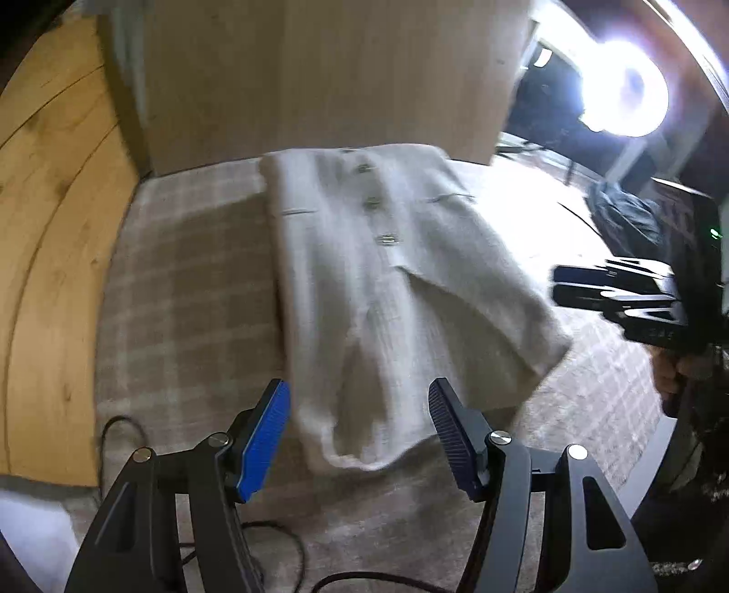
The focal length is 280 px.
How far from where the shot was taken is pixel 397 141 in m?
0.363

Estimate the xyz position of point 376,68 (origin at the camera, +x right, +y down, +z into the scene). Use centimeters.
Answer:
(1.9, -30.5, 26.0)

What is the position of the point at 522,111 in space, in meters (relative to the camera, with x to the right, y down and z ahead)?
(0.399, -0.487, 0.479)

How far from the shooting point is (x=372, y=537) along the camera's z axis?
14.1 cm

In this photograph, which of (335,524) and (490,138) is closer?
(335,524)

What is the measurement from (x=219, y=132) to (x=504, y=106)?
44.0cm

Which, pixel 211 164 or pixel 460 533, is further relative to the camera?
pixel 211 164

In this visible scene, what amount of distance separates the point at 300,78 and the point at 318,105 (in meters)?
0.046

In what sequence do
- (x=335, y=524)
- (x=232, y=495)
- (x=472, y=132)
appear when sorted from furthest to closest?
(x=472, y=132)
(x=335, y=524)
(x=232, y=495)

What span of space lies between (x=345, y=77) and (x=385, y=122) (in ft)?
0.302

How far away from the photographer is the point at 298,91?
26.3 cm

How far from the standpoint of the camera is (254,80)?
0.232 meters

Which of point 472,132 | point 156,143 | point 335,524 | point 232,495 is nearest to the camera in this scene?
point 232,495

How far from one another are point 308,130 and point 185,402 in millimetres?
342

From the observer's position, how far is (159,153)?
0.253m

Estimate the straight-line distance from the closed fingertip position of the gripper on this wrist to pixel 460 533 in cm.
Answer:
15.1

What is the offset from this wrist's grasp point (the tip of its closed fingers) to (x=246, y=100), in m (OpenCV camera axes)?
(-0.139, -0.287, 0.120)

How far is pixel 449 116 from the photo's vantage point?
341 millimetres

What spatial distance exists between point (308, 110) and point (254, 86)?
8.0 centimetres

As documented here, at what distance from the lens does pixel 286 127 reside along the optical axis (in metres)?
0.300

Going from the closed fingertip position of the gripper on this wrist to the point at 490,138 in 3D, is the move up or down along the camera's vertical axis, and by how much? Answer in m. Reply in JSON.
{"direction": "up", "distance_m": 0.333}

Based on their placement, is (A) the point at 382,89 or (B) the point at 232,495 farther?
(A) the point at 382,89

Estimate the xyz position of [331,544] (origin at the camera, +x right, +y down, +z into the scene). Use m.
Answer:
(-0.019, 0.155, 0.135)

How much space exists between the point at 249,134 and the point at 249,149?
0.022 metres

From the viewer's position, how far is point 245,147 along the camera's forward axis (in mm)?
302

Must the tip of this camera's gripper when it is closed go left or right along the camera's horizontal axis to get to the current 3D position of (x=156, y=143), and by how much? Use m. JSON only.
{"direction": "left", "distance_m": 0.263}

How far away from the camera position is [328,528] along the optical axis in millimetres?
141
